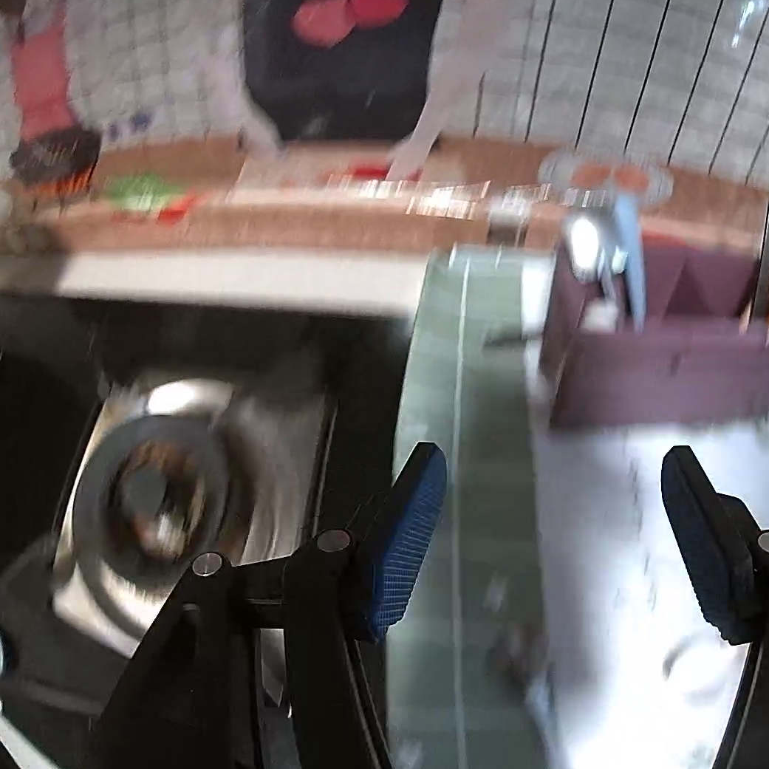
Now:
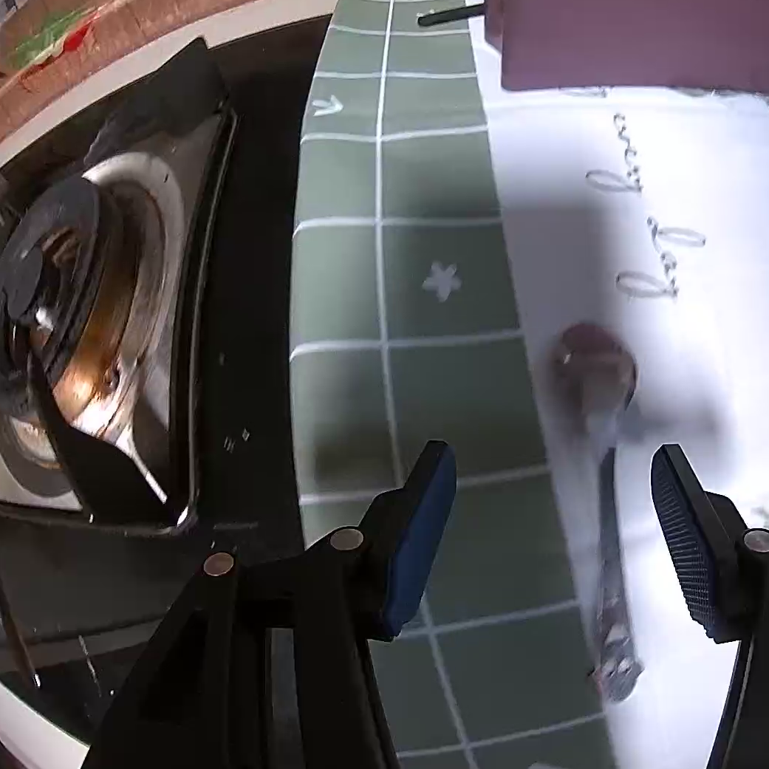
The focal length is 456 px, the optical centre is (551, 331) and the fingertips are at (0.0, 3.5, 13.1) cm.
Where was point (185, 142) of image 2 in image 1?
[298, 419]
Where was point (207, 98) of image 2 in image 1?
[316, 388]
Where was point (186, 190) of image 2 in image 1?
[301, 470]
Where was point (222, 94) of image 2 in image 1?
[326, 380]
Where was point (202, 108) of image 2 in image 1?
[311, 395]
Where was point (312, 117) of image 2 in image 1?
[403, 440]
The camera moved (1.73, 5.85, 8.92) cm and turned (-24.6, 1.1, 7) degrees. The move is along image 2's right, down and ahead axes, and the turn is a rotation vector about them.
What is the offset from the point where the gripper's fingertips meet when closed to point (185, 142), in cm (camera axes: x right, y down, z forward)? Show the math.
Match in image 1: (298, 419)
Lens distortion: too large to triangulate
Depth by eye: about 15.7 cm
Right of the camera: about -18.2 cm
Down from the camera: about -9.4 cm
From the fingertips = (right, down, depth) - fingertips = (-18.2, -9.4, 15.7) - (0.0, 3.5, 13.1) = (-18.2, -12.9, 2.6) cm
Is that point where the fingertips would close? no
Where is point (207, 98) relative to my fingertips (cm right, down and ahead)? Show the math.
Match in image 1: (316, 388)
Lens distortion: too large to triangulate
Depth by eye: about 15.3 cm
Right of the camera: about -16.9 cm
Down from the camera: about -11.4 cm
From the fingertips = (right, down, depth) - fingertips = (-16.9, -11.4, 15.3) - (0.0, 3.5, 13.1) = (-16.9, -14.9, 2.2) cm
Is that point where the fingertips would close? no
